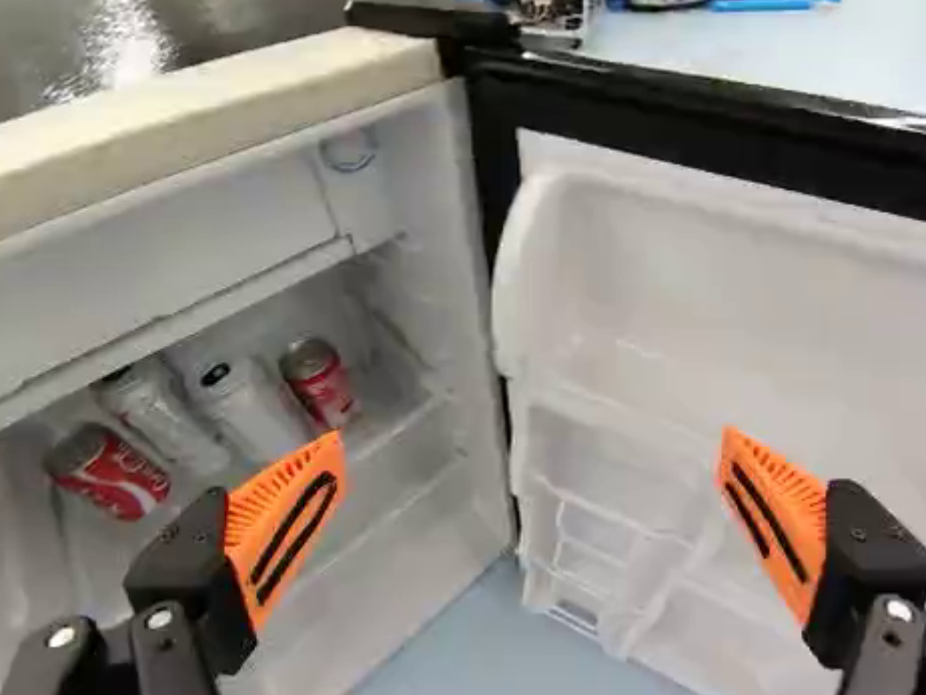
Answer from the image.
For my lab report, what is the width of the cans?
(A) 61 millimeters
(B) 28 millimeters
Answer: (A) 61 millimeters
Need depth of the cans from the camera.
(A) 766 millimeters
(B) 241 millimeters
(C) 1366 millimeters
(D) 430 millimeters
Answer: (D) 430 millimeters
